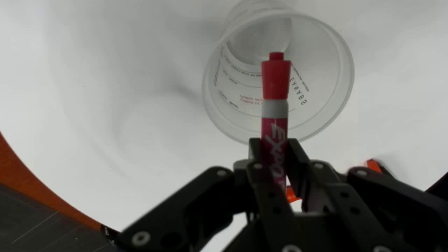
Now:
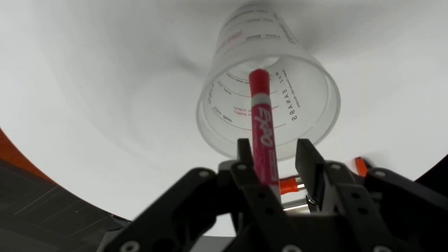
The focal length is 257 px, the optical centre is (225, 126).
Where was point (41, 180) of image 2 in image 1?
[41, 205]
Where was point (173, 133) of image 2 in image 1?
[176, 135]
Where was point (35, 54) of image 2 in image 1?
[40, 51]
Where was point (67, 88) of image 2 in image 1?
[71, 86]
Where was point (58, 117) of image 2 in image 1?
[61, 119]
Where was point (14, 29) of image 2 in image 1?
[22, 25]
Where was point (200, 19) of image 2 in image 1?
[205, 12]
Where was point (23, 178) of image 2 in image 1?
[23, 203]
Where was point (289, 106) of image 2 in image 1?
[298, 92]
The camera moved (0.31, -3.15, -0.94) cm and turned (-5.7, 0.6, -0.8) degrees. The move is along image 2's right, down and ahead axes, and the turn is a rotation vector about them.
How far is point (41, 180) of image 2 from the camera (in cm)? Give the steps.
Same point in image 1: (41, 205)
Lens distortion: small
Corrected for the turn = (41, 205) rotated by (5.7, -0.6, 0.8) degrees = (41, 176)
Parallax in y = 176 - 180 = -4 px, too small to triangulate
Depth ≈ 182.3 cm
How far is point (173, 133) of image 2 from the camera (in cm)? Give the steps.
Same point in image 1: (176, 135)
Lens distortion: small
Corrected for the turn = (176, 135) rotated by (5.7, -0.6, 0.8) degrees = (173, 109)
Parallax in y = 109 - 133 = -24 px
Pixels from centre = 109 - 126 = -17 px
Depth = (focal length · move down - pixels from centre · move ahead) / parallax = (257 · (-3.15) - (-17) · (-0.94)) / (-24) = (-809.55 - 15.98) / (-24) = -825.53 / (-24) = 34.4 cm
